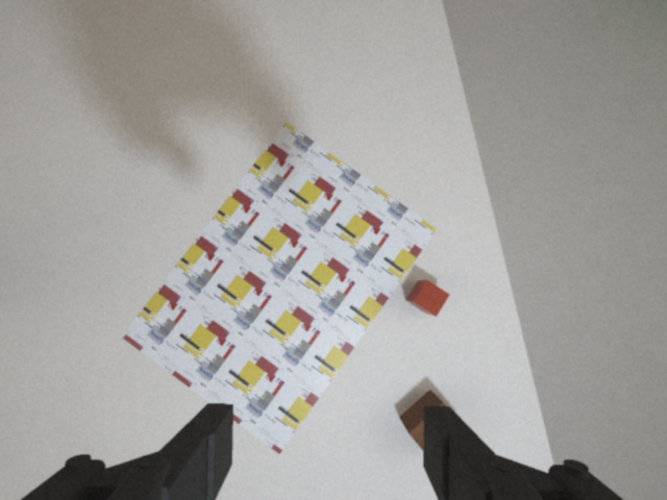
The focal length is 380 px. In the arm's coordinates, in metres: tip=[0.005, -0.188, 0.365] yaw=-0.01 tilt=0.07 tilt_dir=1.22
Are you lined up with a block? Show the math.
Block: pixel (427, 297)
Going straight down, the gripper lands at: (323, 327)
Gap right in the image: about 0.104 m
Gap up in the image: about 0.035 m
Image right, in the arm's axes = (cos(yaw), sin(yaw)) = (cos(-0.01), sin(-0.01)) = (1.000, -0.010)
Image up, in the arm's axes = (-sin(yaw), cos(yaw)) = (0.010, 1.000)
Move = gap right * image right + gap up * image up = 0.104 * (1.000, -0.010) + 0.035 * (0.010, 1.000) = (0.104, 0.034) m
Goal = tip + move = (0.005, -0.188) + (0.104, 0.034) = (0.109, -0.154) m
Distance to move = sqrt(0.104^2 + 0.034^2) = 0.109 m
Lined up (within 0.02 m)? 0.109 >= 0.02, so no
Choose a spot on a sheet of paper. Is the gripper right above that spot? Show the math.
Sheet of paper: pixel (280, 285)
Going straight down, the gripper lands at: (323, 327)
Gap right in the image: about -0.047 m
Gap up in the image: about 0.044 m
Image right, in the arm's axes = (cos(yaw), sin(yaw)) = (cos(-0.01), sin(-0.01)) = (1.000, -0.010)
Image up, in the arm's axes = (-sin(yaw), cos(yaw)) = (0.010, 1.000)
Move = gap right * image right + gap up * image up = -0.047 * (1.000, -0.010) + 0.044 * (0.010, 1.000) = (-0.047, 0.044) m
Goal = tip + move = (0.005, -0.188) + (-0.047, 0.044) = (-0.042, -0.144) m
Distance to move = sqrt((-0.047)^2 + 0.044^2) = 0.064 m
Lined up (within 0.02 m)? 0.064 >= 0.02, so no
